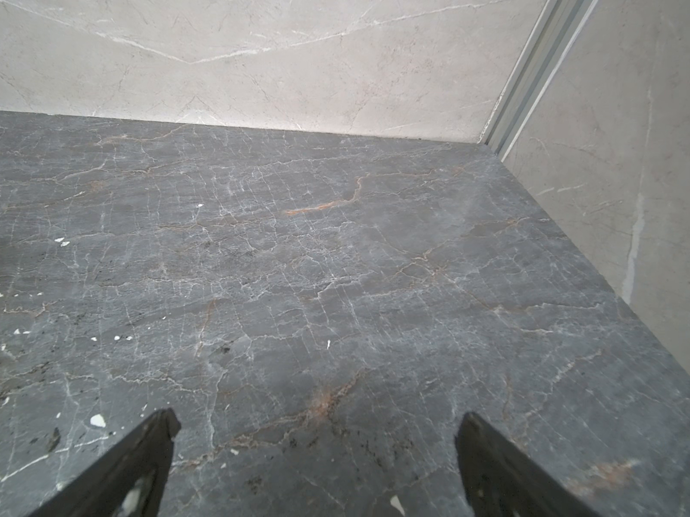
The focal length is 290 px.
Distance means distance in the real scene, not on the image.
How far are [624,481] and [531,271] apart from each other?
147 millimetres

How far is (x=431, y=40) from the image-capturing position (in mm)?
373

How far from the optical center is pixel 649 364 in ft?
0.763

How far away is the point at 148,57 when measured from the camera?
1.082 ft

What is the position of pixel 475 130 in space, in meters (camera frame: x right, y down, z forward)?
(0.196, -0.182, 0.460)

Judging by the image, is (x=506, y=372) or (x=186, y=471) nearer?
(x=186, y=471)

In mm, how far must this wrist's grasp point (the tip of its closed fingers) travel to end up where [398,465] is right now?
92

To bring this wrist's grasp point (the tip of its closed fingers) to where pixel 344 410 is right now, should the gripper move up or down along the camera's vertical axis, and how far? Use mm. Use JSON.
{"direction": "down", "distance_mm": 33}

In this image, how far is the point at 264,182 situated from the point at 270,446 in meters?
0.235

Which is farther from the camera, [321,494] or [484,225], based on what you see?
[484,225]

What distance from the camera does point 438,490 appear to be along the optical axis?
155 mm

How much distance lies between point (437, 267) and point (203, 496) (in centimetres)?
21.8

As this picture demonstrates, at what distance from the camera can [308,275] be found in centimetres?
23.1

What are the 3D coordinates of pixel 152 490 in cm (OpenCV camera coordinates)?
(-5.5, 6.2, 7.8)

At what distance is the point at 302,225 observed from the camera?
0.270 m

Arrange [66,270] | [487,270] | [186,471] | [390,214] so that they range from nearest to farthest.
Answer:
[186,471], [66,270], [487,270], [390,214]

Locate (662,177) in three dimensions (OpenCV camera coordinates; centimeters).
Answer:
(28.5, -6.9, 28.9)

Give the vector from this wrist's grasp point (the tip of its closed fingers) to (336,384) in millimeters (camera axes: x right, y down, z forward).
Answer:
(4, 23, 85)

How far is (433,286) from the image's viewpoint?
24.5 centimetres

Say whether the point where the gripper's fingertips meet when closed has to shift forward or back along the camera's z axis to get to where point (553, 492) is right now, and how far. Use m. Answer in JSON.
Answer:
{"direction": "back", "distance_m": 0.029}

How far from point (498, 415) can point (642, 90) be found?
0.328m

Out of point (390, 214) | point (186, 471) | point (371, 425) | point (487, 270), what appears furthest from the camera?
point (390, 214)

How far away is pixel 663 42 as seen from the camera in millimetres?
291

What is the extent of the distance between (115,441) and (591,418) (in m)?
0.276

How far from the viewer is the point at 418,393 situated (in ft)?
0.607

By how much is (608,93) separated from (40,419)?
20.96 inches
